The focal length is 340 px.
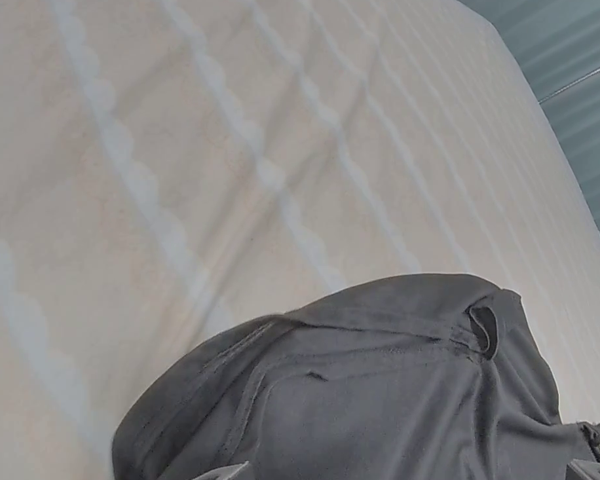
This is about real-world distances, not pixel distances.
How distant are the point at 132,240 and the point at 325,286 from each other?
10.9 cm

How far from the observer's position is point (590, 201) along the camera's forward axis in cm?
113.9

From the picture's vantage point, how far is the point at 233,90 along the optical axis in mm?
230

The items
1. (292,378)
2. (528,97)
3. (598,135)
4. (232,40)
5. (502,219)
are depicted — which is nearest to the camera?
(292,378)

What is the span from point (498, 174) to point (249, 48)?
0.369 meters

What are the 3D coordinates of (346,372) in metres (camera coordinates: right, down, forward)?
(0.025, 0.076, 0.186)

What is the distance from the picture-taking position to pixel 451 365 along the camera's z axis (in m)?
0.229

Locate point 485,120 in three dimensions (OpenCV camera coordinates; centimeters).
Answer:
(28.4, -20.6, 49.2)

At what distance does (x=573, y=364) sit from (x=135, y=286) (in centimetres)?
54.8

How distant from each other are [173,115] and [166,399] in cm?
15.0

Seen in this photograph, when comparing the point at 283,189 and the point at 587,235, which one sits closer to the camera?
the point at 283,189

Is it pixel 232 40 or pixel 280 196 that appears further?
pixel 232 40

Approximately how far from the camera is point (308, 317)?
185 mm

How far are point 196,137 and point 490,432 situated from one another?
290mm

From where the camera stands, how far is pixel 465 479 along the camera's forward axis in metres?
0.187

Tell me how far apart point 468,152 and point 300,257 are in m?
0.311

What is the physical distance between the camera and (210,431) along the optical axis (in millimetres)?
139

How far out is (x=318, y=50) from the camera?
301 mm

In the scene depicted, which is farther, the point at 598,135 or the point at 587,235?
the point at 598,135

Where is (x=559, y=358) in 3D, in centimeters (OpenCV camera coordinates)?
(34.4, 15.4, 34.9)

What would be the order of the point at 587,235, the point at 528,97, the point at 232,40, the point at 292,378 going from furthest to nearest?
the point at 528,97, the point at 587,235, the point at 232,40, the point at 292,378

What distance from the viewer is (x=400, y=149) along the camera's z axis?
0.311 meters

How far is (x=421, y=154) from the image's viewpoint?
12.96 inches
